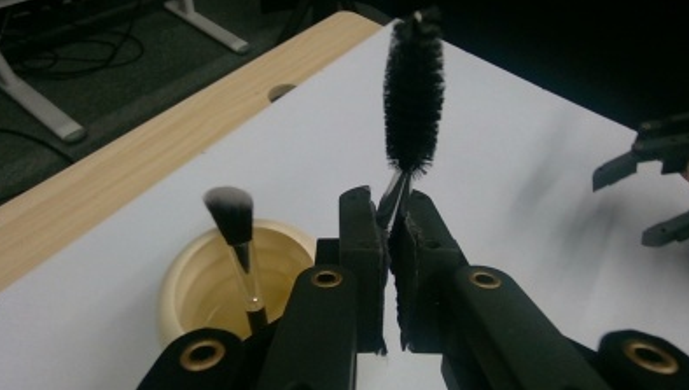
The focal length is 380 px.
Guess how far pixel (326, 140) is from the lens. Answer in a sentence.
Pixel (326, 140) sits 0.43 m from the camera.
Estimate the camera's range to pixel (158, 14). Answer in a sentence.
Relative to the camera, pixel (158, 14) sits at a depth of 1.74 m.
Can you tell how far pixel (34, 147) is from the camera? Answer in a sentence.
The estimated depth of pixel (34, 147) from the camera is 1.23 m.
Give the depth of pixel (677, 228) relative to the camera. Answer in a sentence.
From where the picture was taken, pixel (677, 228) is about 0.27 m away.
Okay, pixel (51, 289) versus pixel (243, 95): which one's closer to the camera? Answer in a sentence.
Out of pixel (51, 289) and pixel (243, 95), closest to the camera is pixel (51, 289).
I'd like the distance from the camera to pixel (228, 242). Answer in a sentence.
Relative to the camera, pixel (228, 242) sits at a depth of 0.22 m.
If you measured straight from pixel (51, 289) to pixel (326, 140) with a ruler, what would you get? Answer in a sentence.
Pixel (51, 289) and pixel (326, 140) are 0.28 m apart.
